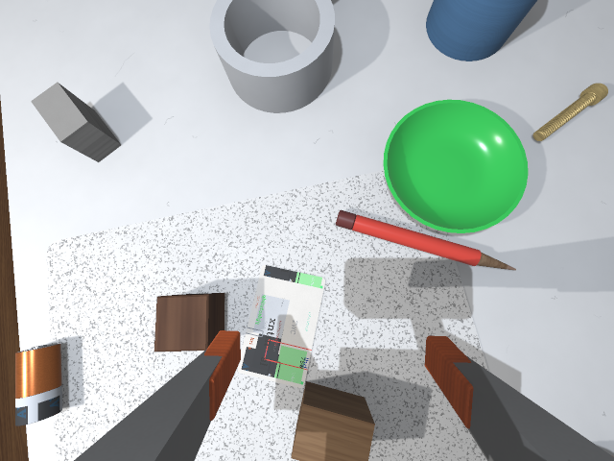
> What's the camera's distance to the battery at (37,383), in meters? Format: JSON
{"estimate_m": 0.212}
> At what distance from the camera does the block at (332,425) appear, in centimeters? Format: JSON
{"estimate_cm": 18.1}
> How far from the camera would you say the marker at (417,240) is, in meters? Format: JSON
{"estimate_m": 0.228}
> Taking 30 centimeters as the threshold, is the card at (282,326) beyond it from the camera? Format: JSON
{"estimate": false}
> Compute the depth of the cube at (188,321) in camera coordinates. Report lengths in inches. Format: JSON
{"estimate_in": 7.9}
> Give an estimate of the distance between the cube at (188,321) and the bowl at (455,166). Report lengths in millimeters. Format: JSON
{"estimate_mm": 242}
